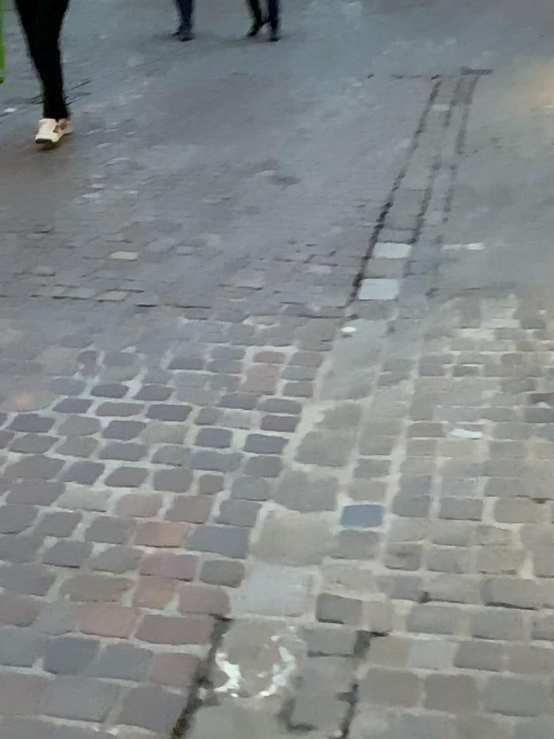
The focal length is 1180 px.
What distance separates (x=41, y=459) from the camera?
2.82 metres

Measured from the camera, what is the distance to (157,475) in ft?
9.07

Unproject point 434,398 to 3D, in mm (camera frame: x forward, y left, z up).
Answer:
(3166, -423, -75)

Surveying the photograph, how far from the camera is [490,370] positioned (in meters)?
3.33

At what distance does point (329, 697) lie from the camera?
2040mm

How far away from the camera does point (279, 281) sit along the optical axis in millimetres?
4135

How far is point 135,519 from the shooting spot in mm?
2577

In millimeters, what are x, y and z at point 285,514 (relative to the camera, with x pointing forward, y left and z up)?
(2612, -18, -315)

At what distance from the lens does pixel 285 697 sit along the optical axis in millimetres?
2045

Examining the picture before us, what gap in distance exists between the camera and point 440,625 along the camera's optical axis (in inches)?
86.9

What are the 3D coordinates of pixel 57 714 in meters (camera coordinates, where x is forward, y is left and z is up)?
(1.99, 0.36, -0.56)

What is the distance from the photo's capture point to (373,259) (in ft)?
14.4
